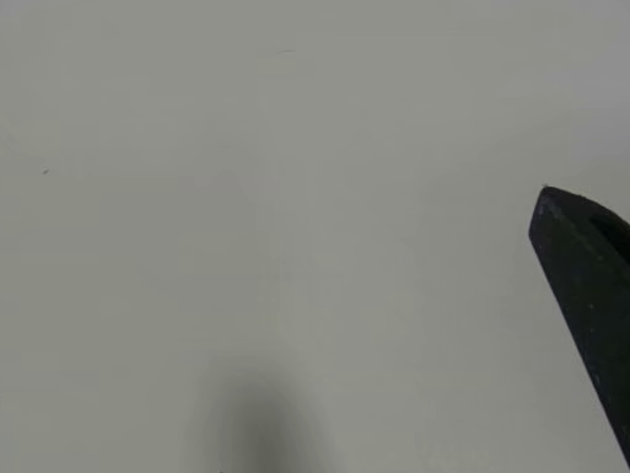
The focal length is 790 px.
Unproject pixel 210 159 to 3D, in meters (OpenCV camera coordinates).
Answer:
(-0.046, -0.033, 0.340)

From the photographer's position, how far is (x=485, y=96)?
37.8 centimetres

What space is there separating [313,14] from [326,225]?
143 mm

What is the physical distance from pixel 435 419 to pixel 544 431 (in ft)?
0.11

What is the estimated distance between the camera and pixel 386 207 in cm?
33.0

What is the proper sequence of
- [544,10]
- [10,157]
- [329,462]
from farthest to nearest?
[544,10] → [10,157] → [329,462]

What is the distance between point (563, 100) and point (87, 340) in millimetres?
238

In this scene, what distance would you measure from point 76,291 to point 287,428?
0.10 meters

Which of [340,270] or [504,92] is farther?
[504,92]

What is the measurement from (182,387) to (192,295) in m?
0.04

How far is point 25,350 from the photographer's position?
0.891ft

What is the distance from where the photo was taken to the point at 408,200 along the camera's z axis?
333mm

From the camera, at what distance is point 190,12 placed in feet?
1.34

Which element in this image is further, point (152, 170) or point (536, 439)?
point (152, 170)

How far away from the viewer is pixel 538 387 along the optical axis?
28.2 centimetres

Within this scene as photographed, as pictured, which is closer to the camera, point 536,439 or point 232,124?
point 536,439

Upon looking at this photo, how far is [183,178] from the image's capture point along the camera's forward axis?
0.33 m

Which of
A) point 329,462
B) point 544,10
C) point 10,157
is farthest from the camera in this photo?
point 544,10

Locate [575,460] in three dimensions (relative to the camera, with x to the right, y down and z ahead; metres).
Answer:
(0.080, 0.070, 0.266)

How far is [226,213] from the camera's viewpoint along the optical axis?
321 mm

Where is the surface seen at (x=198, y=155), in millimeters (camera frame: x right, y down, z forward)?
(-51, -35, 341)

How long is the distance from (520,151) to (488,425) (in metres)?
0.13

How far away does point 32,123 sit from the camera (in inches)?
13.66
